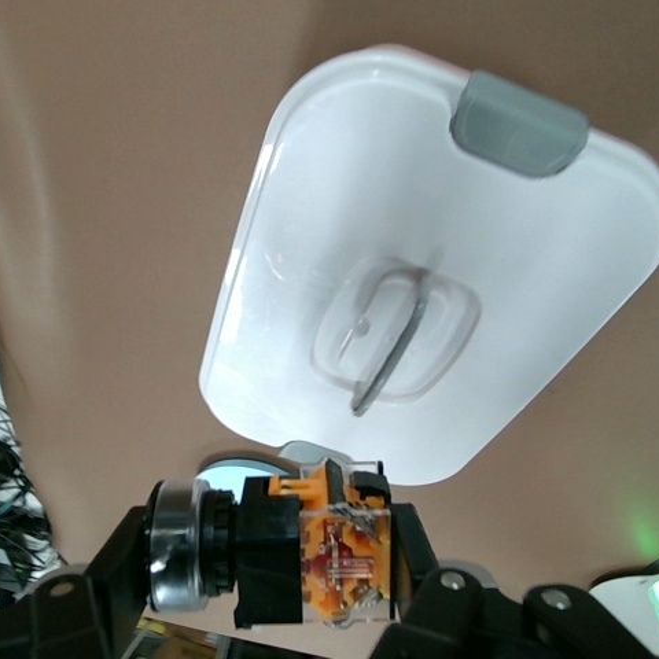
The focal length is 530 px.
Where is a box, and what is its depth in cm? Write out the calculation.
Pixel: (440, 261)
Opposite edges: (244, 211), (587, 343)
Size in the image = sqrt((587 - 244)**2 + (343 - 211)**2) = 368 px
True size ~ 23.6 cm
Depth = focal length * true size / size in the image = 530 * 23.6 / 368 = 34.0 cm
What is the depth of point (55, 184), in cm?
50.3
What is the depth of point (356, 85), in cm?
26.0
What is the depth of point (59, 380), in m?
0.711
